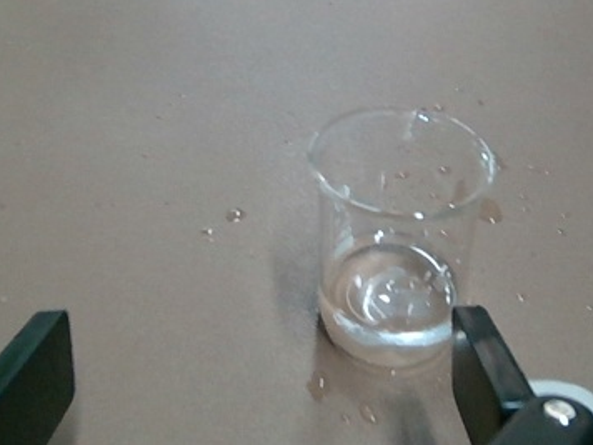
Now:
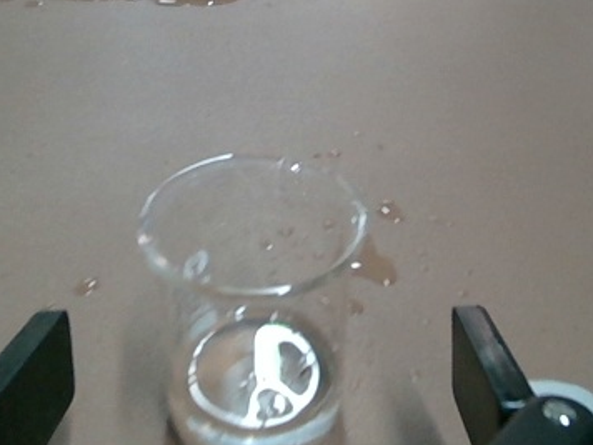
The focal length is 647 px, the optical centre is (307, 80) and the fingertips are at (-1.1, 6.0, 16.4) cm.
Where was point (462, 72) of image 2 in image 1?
[555, 33]
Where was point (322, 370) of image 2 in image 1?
[444, 288]
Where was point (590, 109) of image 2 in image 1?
out of view
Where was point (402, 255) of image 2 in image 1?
[505, 198]
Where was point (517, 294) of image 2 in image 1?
out of view
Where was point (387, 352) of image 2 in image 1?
[496, 278]
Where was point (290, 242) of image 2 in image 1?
[414, 181]
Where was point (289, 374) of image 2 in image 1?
[417, 288]
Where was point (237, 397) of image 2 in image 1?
[376, 302]
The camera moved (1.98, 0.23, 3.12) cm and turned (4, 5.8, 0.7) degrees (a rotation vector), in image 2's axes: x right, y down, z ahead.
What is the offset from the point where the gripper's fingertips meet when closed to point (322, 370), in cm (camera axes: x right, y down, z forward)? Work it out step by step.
Same point in image 1: (444, 288)
Lens distortion: small
With the camera's turn undone = (444, 288) rotated by (-4, -5.8, -0.7) degrees = (382, 334)
Shift in x = 382 - 322 = 60 px
Pixels from centre = 382 - 307 = 75 px
Depth = (focal length * move right - pixels from centre * move ahead) / shift = (647 * 1.98 - 75 * 3.12) / 60 = (1281.06 - 234) / 60 = 1047.06 / 60 = 17.5 cm
Right of the camera = (x - centre x) * depth / focal length = (322 - 307) * 17.5 / 647 = 0.4 cm
Down from the camera = (y - centre y) * depth / focal length = (370 - 80) * 17.5 / 647 = 7.8 cm
Offset = (right, down, depth) - fingertips = (0.4, 7.8, 17.5) - (-1.1, 6.0, 16.4) = (1.5, 1.8, 1.1) cm
If I closed now, would that point be between the fingertips? no
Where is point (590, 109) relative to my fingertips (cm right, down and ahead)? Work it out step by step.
Same point in image 1: out of view, so can't triangulate
Depth by eye ≈ 32.3 cm
Right of the camera = (x - centre x) * depth / focal length = (590 - 307) * 32.3 / 647 = 14.1 cm
Down from the camera = (y - centre y) * depth / focal length = (109 - 80) * 32.3 / 647 = 1.4 cm
Offset = (right, down, depth) - fingertips = (14.1, 1.4, 32.3) - (-1.1, 6.0, 16.4) = (15.2, -4.6, 15.9) cm
If I closed now, would that point be between the fingertips? no
